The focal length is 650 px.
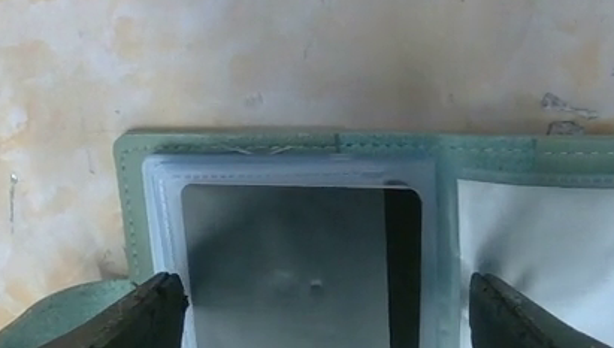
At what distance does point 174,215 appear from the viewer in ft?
0.53

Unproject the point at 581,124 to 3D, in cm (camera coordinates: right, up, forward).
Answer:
(5.8, 1.0, 13.5)

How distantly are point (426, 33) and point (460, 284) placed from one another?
2.28 inches

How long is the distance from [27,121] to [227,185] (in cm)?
6.2

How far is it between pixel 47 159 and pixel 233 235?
59mm

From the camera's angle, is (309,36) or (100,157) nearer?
(309,36)

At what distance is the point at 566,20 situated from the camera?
0.13 metres

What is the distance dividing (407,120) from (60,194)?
0.10 meters

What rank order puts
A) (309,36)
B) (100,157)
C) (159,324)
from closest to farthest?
(159,324)
(309,36)
(100,157)

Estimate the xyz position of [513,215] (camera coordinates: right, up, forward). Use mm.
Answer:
(46, -9, 142)

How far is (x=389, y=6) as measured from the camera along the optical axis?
0.461ft

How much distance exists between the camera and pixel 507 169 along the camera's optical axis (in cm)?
14.0

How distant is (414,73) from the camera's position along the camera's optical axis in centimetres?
14.3

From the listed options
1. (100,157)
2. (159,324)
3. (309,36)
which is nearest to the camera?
(159,324)

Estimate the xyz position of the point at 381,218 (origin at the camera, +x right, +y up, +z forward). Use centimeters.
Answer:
(1.7, -1.0, 14.6)

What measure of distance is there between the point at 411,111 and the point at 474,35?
21mm

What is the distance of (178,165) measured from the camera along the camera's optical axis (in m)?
0.16

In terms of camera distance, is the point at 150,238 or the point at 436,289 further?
the point at 150,238

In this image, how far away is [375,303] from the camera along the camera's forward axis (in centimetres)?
15.2

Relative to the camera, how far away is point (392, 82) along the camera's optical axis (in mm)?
144

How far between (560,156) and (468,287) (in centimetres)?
3.7

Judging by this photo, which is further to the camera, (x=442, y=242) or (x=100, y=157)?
(x=100, y=157)

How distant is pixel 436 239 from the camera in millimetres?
147
